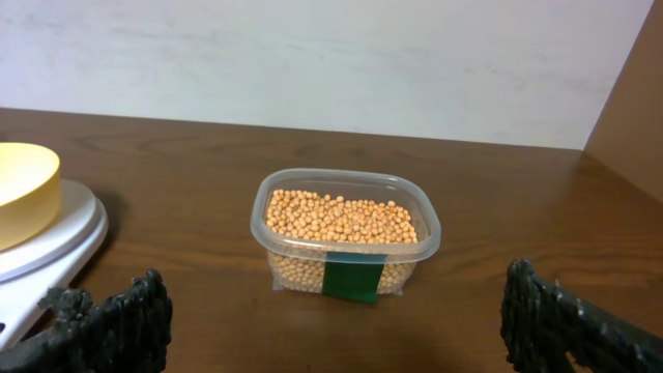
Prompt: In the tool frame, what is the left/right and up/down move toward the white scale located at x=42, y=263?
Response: left by 9 in, down by 4 in

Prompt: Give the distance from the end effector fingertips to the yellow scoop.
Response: 11 in

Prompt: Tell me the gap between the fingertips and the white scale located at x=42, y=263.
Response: 11 in

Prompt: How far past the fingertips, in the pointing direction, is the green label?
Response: 6 in

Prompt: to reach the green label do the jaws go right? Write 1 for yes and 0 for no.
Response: 1

